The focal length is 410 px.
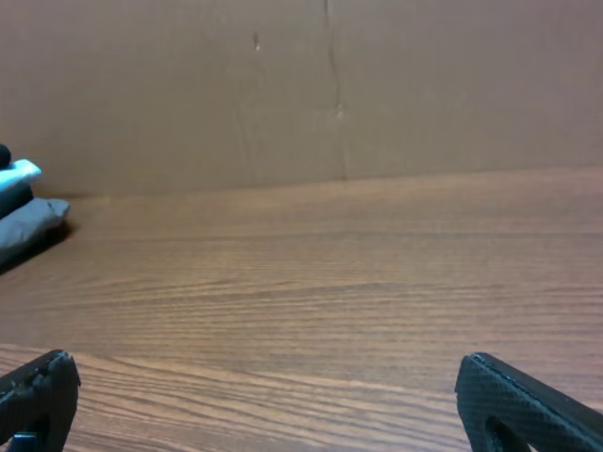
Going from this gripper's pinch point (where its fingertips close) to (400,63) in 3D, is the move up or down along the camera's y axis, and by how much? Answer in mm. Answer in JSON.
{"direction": "up", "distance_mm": 246}

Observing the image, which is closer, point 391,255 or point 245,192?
point 391,255

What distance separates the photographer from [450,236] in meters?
0.460

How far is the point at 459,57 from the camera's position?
0.522m

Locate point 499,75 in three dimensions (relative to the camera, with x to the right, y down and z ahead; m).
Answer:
(0.244, -0.187, 0.525)

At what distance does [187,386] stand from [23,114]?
2.103 ft

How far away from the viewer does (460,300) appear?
0.370 metres

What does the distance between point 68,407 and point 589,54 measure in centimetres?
60.9

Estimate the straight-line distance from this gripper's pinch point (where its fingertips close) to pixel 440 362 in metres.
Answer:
0.256

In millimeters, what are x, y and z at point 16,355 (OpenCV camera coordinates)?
(-287, 131, 385)

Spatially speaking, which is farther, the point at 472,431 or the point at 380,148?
the point at 380,148

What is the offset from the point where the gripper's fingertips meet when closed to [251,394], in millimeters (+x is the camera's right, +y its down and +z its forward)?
(-30, 95, 216)

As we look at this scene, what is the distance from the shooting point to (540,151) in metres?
0.561

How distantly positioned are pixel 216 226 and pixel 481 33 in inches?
16.26

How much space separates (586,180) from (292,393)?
0.452 meters

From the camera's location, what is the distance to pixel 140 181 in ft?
2.343

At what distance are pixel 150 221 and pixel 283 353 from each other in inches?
14.53

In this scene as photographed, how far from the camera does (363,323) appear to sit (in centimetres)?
36.3

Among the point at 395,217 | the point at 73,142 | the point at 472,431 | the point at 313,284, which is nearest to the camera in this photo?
the point at 472,431

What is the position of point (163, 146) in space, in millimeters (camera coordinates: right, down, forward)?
(-232, -134, 667)

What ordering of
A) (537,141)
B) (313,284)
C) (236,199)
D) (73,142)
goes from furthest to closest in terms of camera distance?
1. (73,142)
2. (236,199)
3. (537,141)
4. (313,284)

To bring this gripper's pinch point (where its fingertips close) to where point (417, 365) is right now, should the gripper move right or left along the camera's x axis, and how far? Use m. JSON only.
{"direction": "right", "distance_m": 0.095}

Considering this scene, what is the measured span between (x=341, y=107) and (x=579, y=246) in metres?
0.329

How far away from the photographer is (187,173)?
0.685m

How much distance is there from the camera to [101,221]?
0.648 meters

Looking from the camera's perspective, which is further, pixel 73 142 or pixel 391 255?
pixel 73 142

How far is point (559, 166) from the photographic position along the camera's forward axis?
56.6 centimetres
